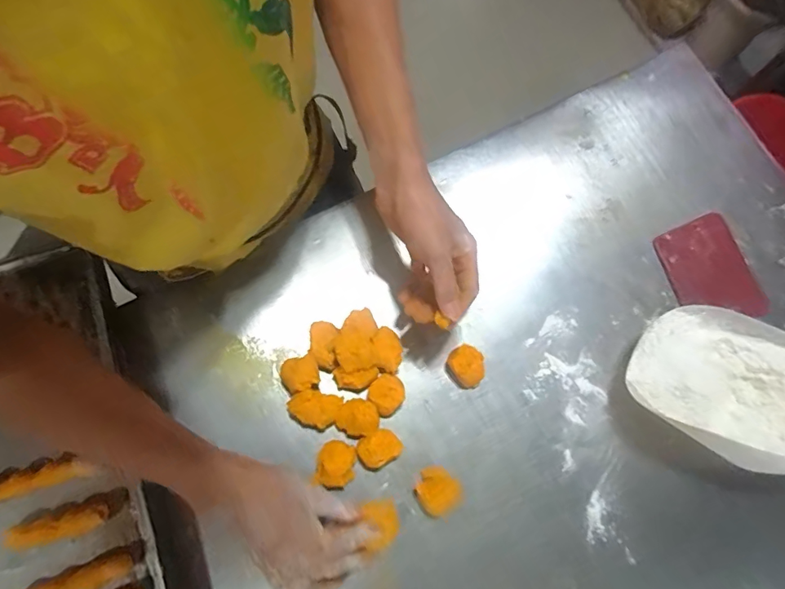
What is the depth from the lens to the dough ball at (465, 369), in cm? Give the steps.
Edges: (464, 343), (464, 389)
Actual span across the line of sight ≈ 5.0 cm
Apparent span = 389 − 343 = 46 px
Focal length ≈ 460 px
Depth = focal length × actual span ÷ apparent span = 460 × 5.0 ÷ 46 = 50.0 cm
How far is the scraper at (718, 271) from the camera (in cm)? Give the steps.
Edges: (705, 214), (756, 317)
Actual span across the line of sight ≈ 13.4 cm
Apparent span = √((756 − 705)² + (317 − 214)²) = 115 px
Depth = focal length × actual span ÷ apparent span = 460 × 13.4 ÷ 115 = 53.6 cm
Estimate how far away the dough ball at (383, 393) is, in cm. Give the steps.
Edges: (376, 378), (399, 409)
Actual span across the line of sight ≈ 4.0 cm
Apparent span = √((399 − 376)² + (409 − 378)²) = 39 px
Depth = focal length × actual span ÷ apparent span = 460 × 4.0 ÷ 39 = 47.2 cm
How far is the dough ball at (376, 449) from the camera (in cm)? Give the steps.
Edges: (359, 461), (397, 436)
Actual span across the line of sight ≈ 4.7 cm
Apparent span = √((397 − 359)² + (461 − 436)²) = 45 px
Depth = focal length × actual span ÷ apparent span = 460 × 4.7 ÷ 45 = 48.0 cm
